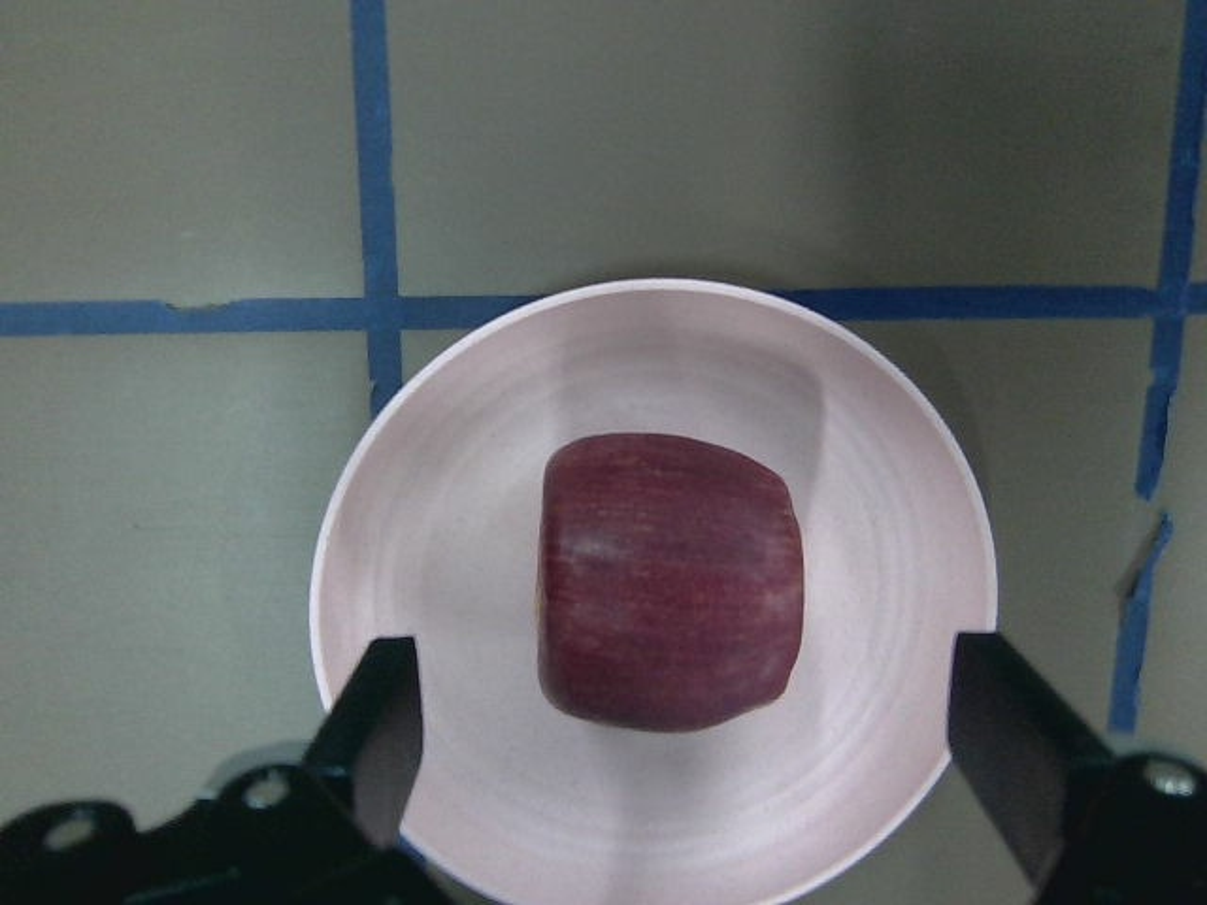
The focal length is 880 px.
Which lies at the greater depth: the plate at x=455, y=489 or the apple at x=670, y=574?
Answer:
the plate
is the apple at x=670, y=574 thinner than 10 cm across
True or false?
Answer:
true
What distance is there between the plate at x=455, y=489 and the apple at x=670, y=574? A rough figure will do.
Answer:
4 in
